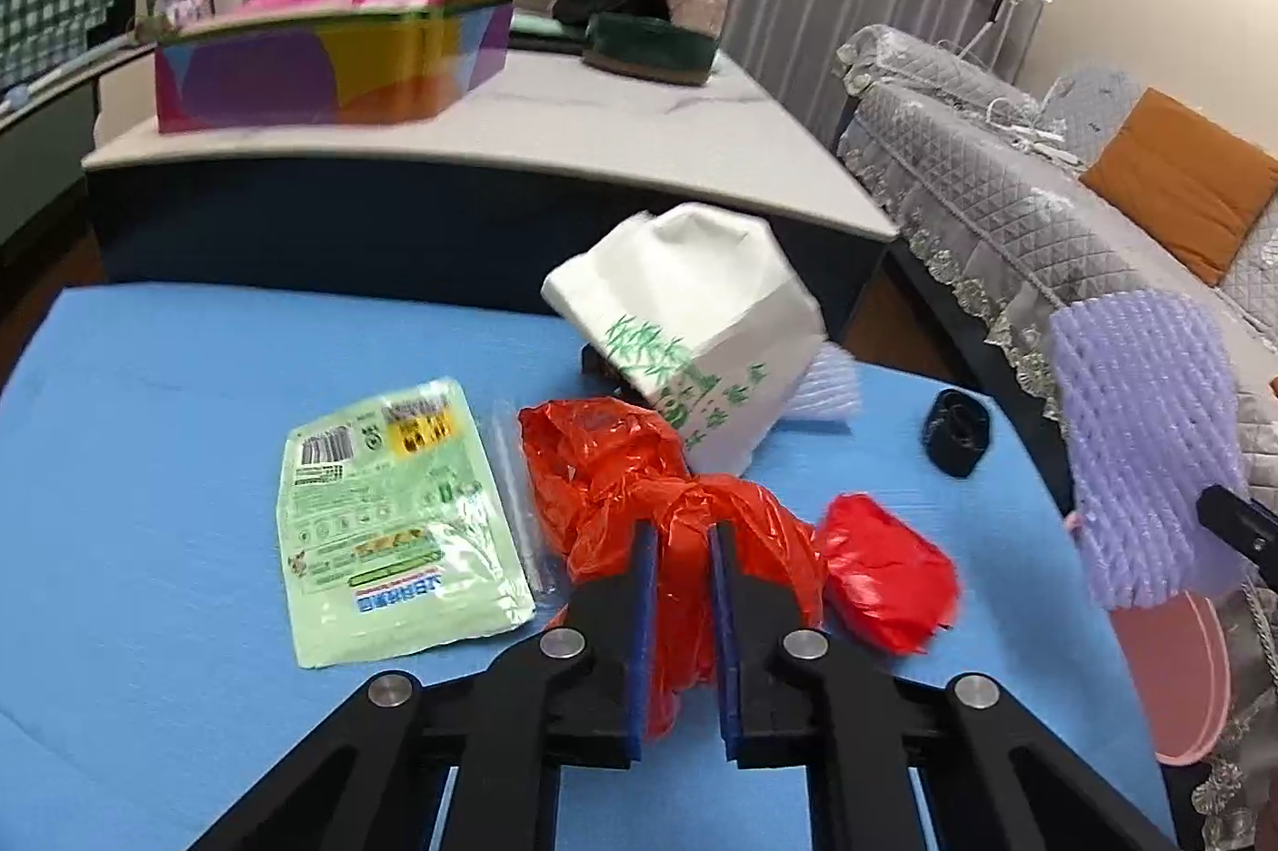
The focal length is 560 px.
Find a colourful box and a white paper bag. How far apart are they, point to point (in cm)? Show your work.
Colourful box: pixel (369, 52), depth ≈ 23.9 cm
White paper bag: pixel (693, 301), depth ≈ 22.5 cm
Offset in the image plane ≈ 24.5 cm
Depth offset = 23.9 − 22.5 = 1.4 cm
Straight-line distance = √(offset in the image plane² + depth offset²) = √(24.5² + 1.4²) = 24.5 cm
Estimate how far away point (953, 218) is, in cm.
100.0
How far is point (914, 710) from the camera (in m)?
0.066
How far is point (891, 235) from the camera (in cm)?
31.3
